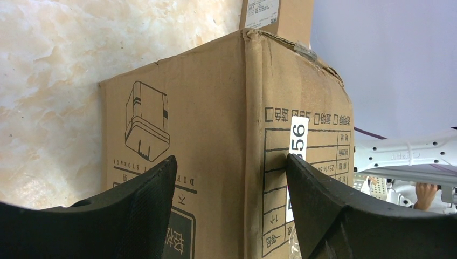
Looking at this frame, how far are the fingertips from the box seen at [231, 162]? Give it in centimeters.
That's about 2 cm.
